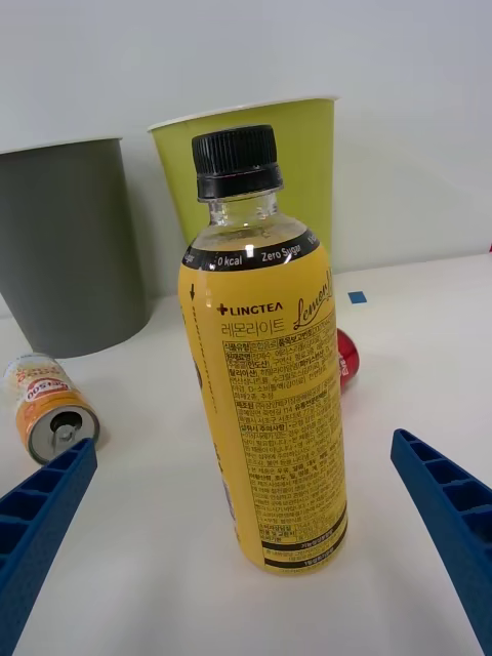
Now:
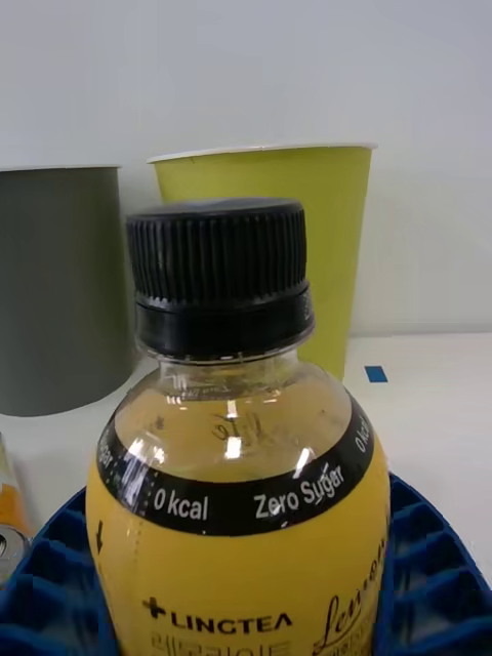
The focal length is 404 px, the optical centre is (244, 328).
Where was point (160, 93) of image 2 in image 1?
[147, 68]
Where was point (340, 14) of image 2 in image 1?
out of view
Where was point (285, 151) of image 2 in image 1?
[260, 108]
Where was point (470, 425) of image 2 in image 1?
[433, 324]
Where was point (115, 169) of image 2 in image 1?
[117, 140]
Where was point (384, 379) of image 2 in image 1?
[364, 300]
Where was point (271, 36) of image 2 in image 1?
[239, 5]
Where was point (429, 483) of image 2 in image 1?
[398, 364]
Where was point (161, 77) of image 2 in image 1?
[147, 53]
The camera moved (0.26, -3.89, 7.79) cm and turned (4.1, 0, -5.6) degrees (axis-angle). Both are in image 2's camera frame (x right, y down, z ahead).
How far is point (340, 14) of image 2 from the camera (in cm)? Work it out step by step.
In image 1: out of view, so can't triangulate
Estimated depth ≈ 39.5 cm
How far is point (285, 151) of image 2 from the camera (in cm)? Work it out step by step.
In image 1: (260, 108)
Lens distortion: small
Without the rotation = (260, 108) rotated by (-4.1, 0, 5.6) degrees = (279, 147)
Disparity in x = 279 - 285 = -6 px, too small to triangulate
Estimated depth ≈ 28.6 cm
